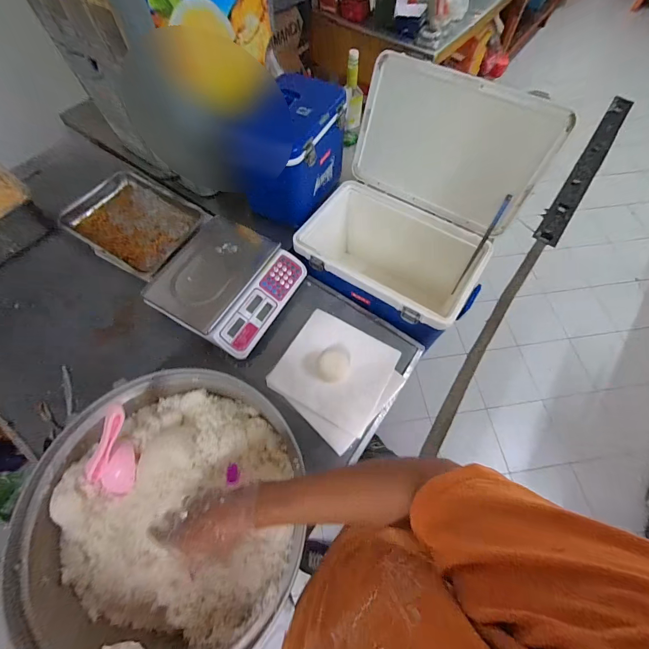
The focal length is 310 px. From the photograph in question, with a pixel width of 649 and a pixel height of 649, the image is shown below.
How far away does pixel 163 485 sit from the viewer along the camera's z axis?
1.762 feet

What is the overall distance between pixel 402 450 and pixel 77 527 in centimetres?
120.7

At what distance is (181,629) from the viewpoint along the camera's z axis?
0.526 meters

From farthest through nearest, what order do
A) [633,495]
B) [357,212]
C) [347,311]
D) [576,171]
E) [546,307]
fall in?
[576,171] > [546,307] > [633,495] > [357,212] > [347,311]

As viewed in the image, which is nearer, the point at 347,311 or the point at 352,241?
the point at 347,311

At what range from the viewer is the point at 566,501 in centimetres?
135.8

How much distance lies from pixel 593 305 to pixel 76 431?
234.3cm

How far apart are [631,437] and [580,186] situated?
169.3cm

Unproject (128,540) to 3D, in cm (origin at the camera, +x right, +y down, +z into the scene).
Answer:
(-36.6, 40.4, 57.4)

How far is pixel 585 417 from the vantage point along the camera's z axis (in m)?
1.526

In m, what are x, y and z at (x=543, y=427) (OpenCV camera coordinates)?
(1.087, 0.513, 1.522)

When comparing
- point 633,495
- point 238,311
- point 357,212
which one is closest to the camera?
point 238,311

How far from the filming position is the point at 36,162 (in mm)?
1718

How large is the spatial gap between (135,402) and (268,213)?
64.4 cm

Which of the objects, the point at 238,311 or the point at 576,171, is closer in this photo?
the point at 238,311

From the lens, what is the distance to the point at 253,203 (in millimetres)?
953

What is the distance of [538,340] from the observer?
169.9 centimetres

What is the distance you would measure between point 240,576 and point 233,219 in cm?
89.8

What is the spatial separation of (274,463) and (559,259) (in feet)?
7.341

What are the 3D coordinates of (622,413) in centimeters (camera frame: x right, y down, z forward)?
(146.5, 43.6, 150.7)

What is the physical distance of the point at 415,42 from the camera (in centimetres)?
150.0

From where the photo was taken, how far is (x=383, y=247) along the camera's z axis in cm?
119.6

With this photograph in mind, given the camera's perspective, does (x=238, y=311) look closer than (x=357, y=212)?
Yes
